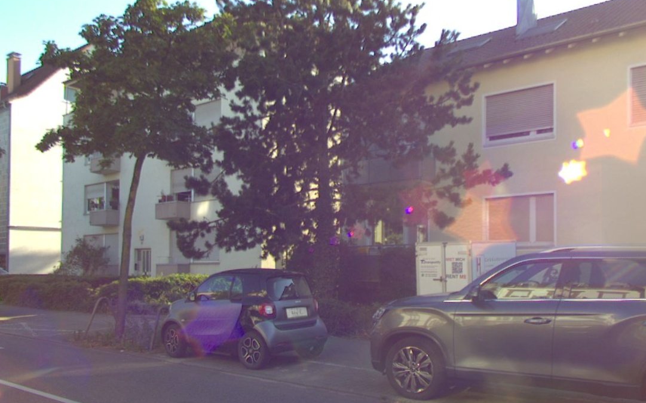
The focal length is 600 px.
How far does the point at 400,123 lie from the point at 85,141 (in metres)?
7.23

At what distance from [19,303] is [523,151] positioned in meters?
18.6

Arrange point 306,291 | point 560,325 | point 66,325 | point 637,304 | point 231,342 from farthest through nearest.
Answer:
point 66,325, point 306,291, point 231,342, point 560,325, point 637,304

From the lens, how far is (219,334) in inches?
371

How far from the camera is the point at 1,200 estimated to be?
38622 mm

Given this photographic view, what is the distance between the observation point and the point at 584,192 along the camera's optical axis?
17.3 m

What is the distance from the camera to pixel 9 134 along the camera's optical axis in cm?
3829

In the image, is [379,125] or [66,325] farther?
[66,325]

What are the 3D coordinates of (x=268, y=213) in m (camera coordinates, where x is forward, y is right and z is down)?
(14.69, -1.38, 0.29)

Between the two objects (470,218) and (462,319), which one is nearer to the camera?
(462,319)

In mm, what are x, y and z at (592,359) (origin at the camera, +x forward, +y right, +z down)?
(6110, 2700, 1548)

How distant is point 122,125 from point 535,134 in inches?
476

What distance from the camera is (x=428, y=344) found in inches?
278

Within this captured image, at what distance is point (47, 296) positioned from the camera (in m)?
21.1

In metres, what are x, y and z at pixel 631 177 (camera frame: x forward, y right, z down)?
(16.65, 8.17, -0.59)

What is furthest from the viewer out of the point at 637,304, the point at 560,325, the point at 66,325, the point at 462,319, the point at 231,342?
the point at 66,325

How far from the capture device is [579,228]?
681 inches

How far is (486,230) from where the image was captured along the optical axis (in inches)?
745

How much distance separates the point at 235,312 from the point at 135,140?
496 cm

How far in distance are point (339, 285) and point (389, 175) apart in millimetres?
3909

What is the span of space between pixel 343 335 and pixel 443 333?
20.2 ft

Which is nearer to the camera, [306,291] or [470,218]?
[306,291]

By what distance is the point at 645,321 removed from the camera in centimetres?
581
